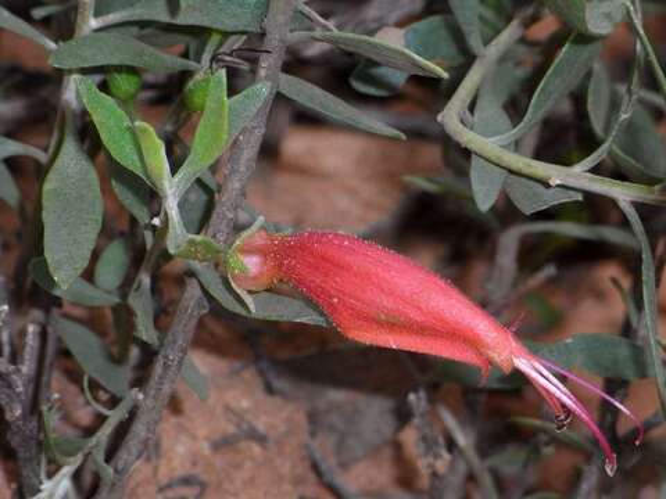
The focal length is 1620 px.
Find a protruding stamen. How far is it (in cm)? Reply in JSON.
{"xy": [602, 395], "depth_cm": 13.9}
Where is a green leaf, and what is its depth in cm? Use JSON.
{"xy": [70, 209], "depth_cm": 13.9}
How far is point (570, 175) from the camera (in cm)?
14.5
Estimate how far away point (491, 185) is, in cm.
14.7
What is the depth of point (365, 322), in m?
0.14
